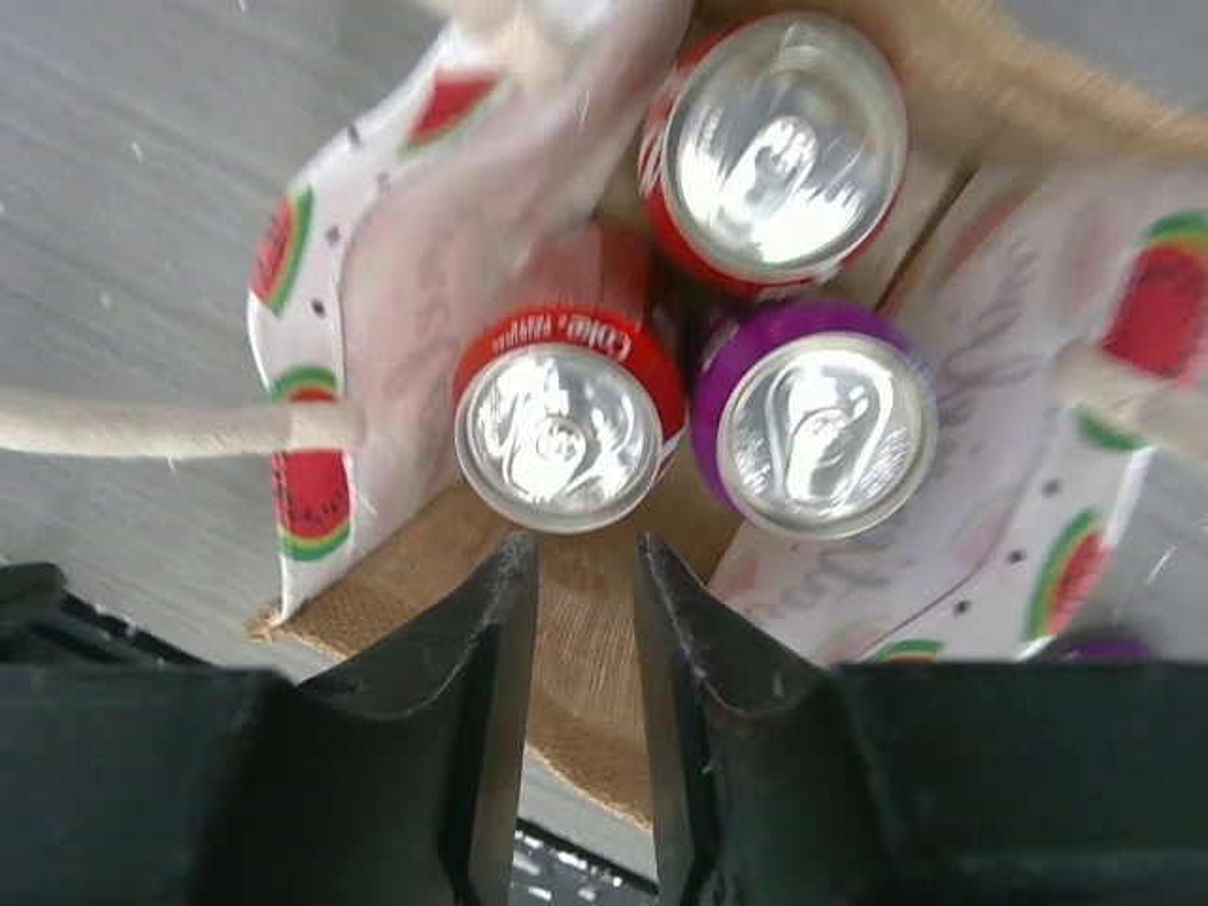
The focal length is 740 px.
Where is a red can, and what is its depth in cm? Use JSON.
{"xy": [569, 387], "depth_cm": 18.7}
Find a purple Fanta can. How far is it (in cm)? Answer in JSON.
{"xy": [816, 423], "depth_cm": 18.6}
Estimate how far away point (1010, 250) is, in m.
0.202
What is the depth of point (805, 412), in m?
0.185
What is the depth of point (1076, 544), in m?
0.162
